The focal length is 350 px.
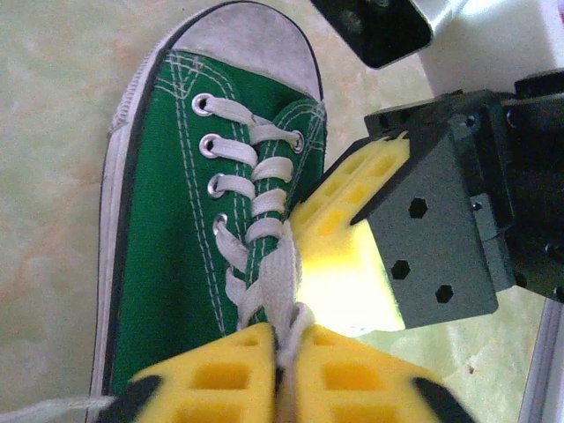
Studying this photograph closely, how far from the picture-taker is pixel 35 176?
0.415ft

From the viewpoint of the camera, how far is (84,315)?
0.398 feet

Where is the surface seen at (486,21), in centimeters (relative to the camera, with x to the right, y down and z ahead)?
(6.2, -5.8, 10.4)

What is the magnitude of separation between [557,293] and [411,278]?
50 mm

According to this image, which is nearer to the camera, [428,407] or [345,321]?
[428,407]

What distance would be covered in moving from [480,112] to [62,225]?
145 millimetres

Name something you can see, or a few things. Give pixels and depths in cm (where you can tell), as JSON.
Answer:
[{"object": "sneaker", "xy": [167, 256], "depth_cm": 10.9}, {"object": "white lace", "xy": [284, 274]}]

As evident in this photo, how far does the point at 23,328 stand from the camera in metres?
0.112

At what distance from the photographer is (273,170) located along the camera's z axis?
4.89 inches

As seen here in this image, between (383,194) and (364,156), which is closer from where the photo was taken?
(383,194)

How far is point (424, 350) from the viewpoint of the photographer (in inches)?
7.97

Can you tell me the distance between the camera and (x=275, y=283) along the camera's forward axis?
89 mm

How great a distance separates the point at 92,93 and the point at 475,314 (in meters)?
0.166

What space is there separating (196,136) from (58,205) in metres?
0.058

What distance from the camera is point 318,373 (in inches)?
2.60

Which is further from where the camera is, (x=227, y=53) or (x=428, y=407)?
(x=227, y=53)

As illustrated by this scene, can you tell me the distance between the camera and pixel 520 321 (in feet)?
0.867

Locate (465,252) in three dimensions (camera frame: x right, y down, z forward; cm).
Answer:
(5.3, 1.2, 9.9)
